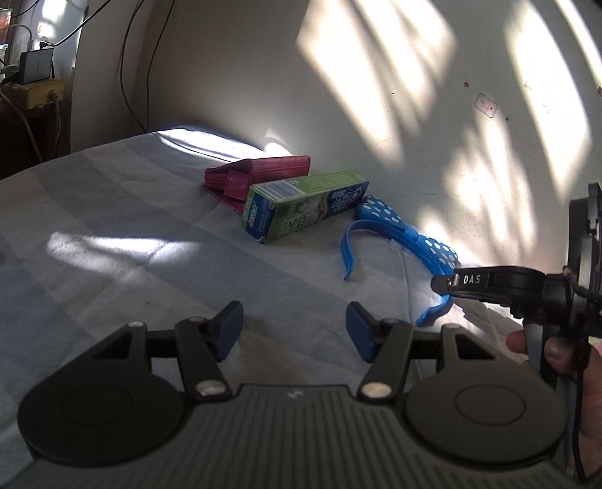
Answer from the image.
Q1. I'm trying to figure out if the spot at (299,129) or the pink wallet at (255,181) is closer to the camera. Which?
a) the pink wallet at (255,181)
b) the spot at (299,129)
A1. a

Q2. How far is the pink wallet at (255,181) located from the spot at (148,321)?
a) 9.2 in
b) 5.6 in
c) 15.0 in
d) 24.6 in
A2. b

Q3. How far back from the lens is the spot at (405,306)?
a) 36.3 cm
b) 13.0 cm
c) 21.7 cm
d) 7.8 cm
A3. c

